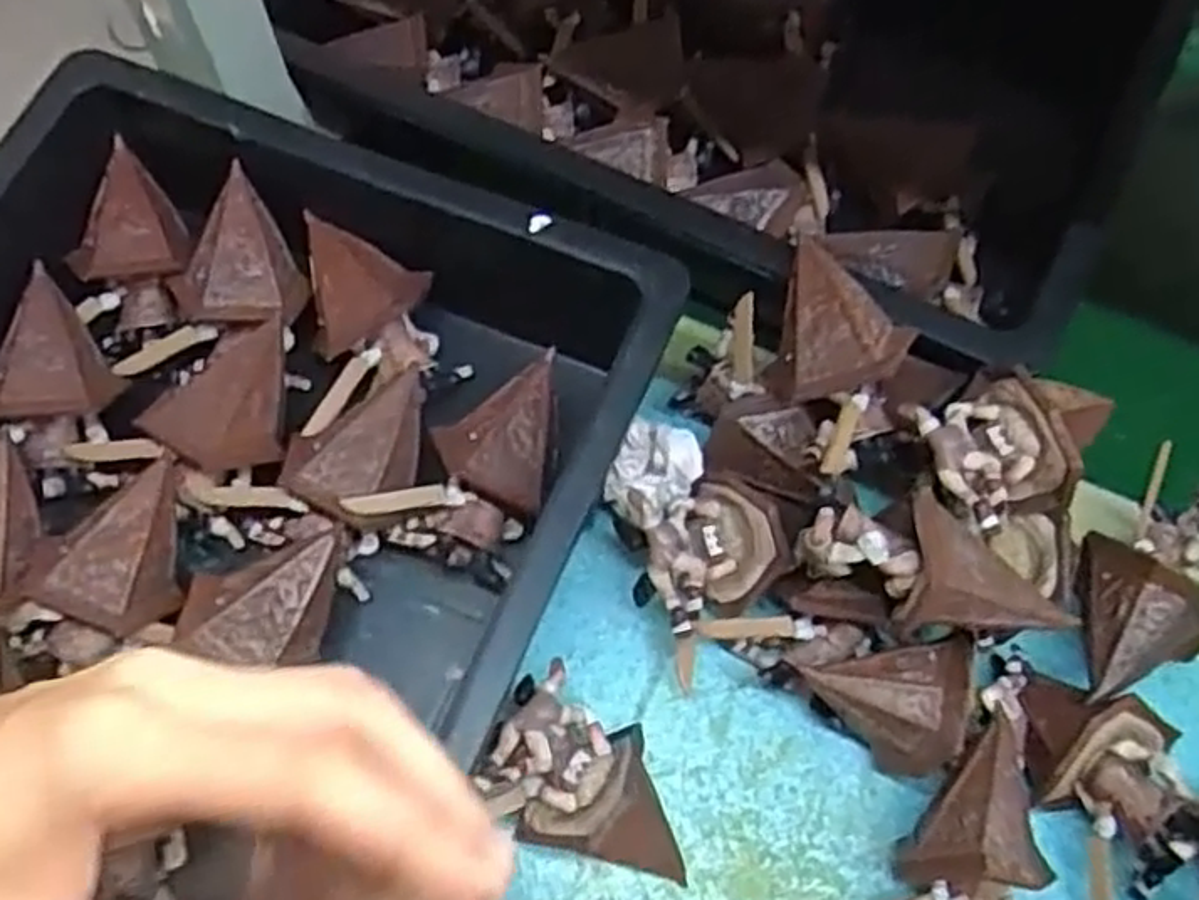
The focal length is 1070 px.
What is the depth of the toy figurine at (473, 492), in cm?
49.2
